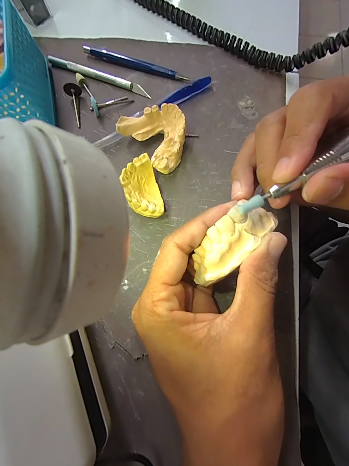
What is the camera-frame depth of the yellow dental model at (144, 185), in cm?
17.1
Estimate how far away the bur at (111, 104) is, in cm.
20.8
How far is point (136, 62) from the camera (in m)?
0.217
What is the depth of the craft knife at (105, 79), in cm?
21.9
